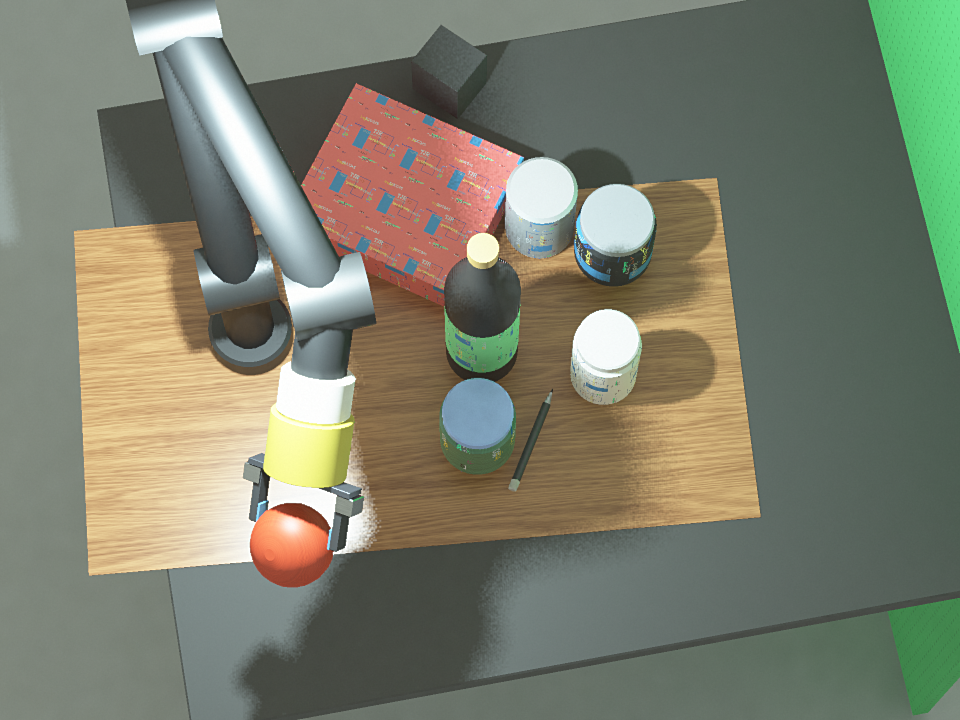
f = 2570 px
Input: what is distance between the jar located at column 605, row 357 and the box located at column 449, row 71
[metres]
Output: 0.38 m
Input: What's the camera depth reading for the pen located at column 530, row 443? [metres]
Output: 2.67 m
Input: Looking from the camera, how much further away is the surface at column 152, row 687 than the surface at column 394, row 231? [metres]
Output: 0.59 m
